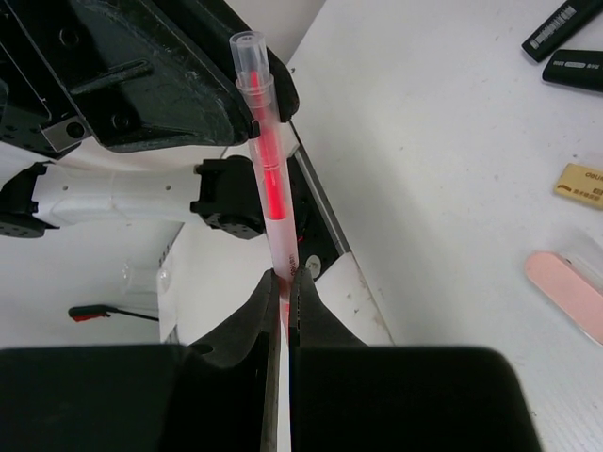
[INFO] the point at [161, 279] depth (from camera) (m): 0.93
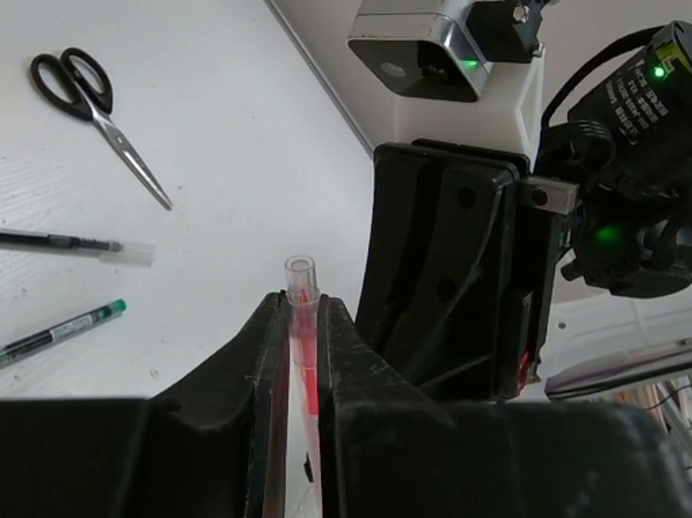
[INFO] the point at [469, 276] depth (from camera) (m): 0.18
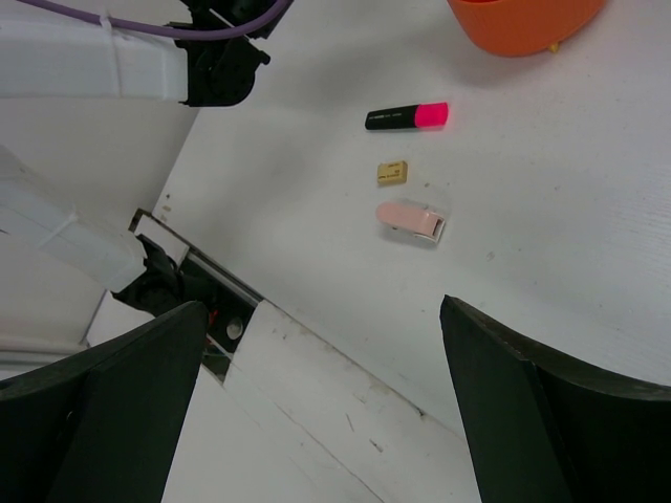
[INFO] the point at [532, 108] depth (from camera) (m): 0.40
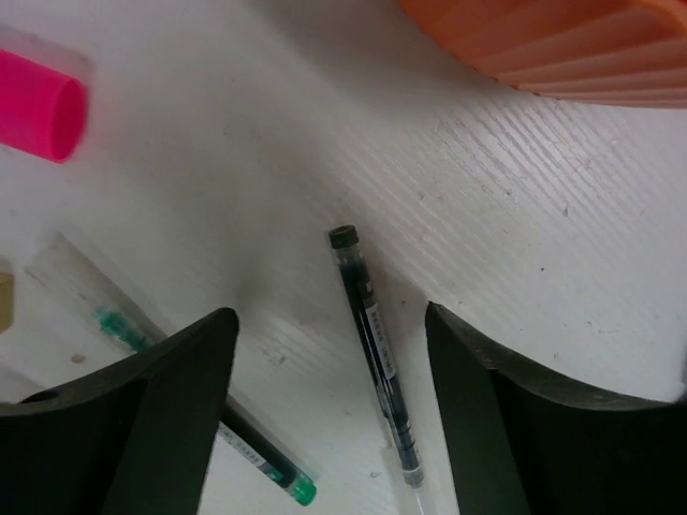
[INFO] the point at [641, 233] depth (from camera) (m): 0.14
